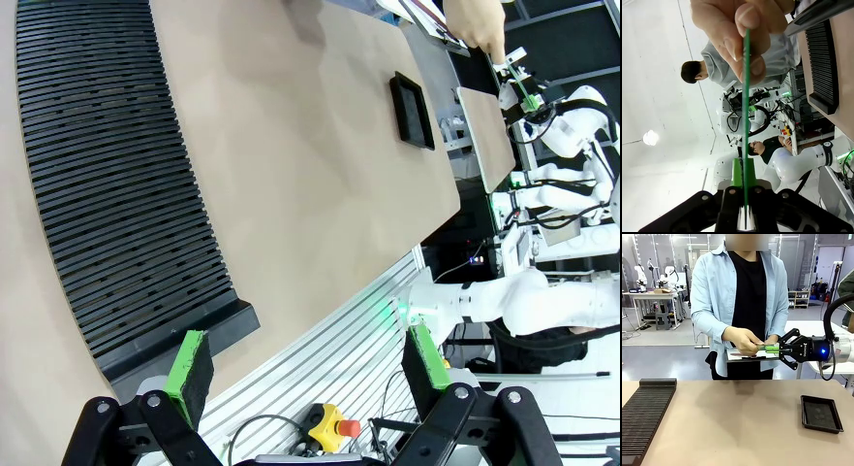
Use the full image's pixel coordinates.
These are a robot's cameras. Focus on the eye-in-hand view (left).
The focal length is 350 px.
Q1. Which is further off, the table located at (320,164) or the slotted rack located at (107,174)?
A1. table

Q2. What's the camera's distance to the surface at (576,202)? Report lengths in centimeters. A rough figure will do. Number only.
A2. 168

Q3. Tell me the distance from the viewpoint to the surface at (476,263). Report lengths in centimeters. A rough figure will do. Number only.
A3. 275

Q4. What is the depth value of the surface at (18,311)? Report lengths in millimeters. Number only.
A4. 232

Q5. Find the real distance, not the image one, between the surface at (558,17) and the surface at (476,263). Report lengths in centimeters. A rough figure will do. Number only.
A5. 336

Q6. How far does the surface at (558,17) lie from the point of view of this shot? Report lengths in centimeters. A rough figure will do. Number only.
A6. 289

